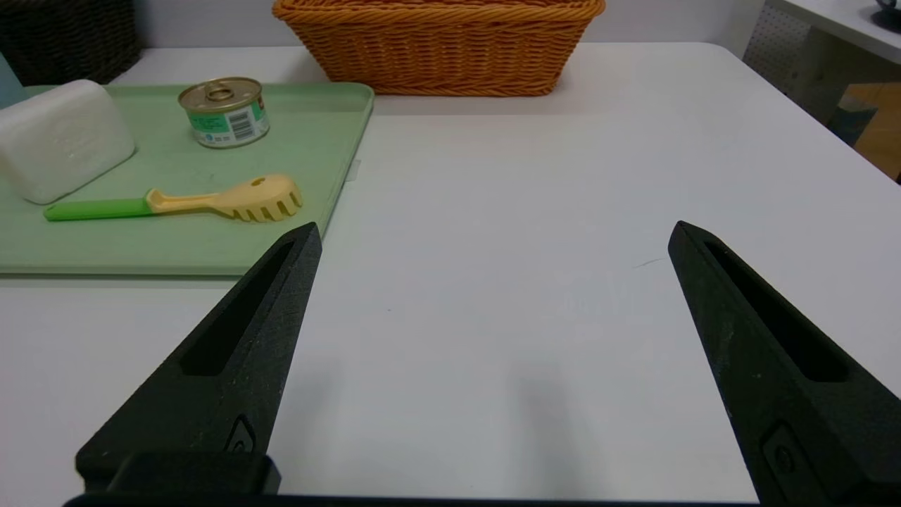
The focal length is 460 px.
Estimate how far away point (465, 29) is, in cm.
38.5
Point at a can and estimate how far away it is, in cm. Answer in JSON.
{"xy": [223, 106], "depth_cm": 35.7}
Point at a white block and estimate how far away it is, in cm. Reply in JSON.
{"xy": [67, 139], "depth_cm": 32.4}
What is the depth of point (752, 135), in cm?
38.2
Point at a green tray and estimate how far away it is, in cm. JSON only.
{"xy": [183, 245], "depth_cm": 28.8}
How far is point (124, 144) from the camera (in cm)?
36.4
